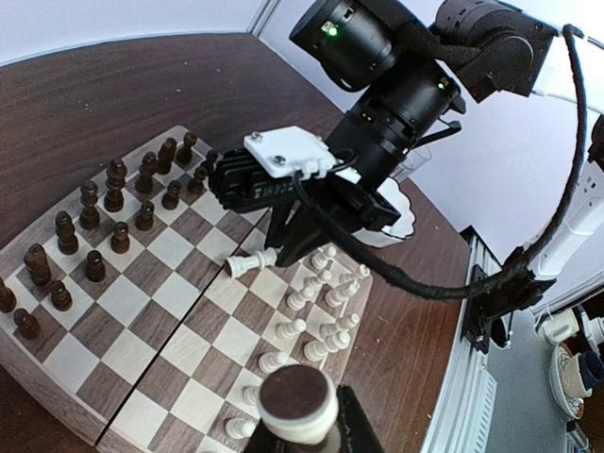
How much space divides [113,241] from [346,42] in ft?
0.700

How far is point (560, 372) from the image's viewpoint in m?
0.537

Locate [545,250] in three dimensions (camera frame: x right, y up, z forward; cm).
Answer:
(33.4, -2.1, 36.9)

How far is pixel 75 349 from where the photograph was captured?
6.41 inches

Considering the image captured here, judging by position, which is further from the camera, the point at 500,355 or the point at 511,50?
the point at 500,355

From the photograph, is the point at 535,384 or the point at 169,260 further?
the point at 535,384

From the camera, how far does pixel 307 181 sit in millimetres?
216

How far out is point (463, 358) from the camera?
418 millimetres

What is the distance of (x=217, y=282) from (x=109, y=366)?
11.1 centimetres

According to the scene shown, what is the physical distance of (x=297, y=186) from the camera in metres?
0.176

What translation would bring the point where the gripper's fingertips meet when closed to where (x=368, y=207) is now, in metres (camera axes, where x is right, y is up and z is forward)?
(0.037, 0.072, 0.115)

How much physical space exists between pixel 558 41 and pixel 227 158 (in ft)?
0.761

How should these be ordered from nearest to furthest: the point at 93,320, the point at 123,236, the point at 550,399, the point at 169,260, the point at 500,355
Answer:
the point at 93,320 < the point at 123,236 < the point at 169,260 < the point at 500,355 < the point at 550,399

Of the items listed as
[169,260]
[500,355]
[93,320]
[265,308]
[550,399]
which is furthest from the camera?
[550,399]

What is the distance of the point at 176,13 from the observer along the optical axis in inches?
18.38

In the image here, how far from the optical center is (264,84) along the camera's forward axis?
0.525m

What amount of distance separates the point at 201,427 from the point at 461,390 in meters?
0.357

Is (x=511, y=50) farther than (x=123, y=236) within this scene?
No

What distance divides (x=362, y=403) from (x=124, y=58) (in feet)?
1.804

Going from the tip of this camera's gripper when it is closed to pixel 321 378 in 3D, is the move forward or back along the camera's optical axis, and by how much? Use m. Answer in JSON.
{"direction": "back", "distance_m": 0.033}

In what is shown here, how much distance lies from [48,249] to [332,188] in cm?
21.9

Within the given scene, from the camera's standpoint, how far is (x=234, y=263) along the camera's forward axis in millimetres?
260

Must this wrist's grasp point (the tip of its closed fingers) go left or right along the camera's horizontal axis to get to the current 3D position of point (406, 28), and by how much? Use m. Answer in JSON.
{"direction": "right", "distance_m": 0.060}

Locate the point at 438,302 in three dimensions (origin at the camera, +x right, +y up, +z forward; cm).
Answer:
(19.7, -10.3, 45.6)

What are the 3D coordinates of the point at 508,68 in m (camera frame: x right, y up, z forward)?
(0.125, 0.106, 0.155)

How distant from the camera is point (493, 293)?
1.562 feet

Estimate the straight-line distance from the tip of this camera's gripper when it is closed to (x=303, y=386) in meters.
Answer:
0.041
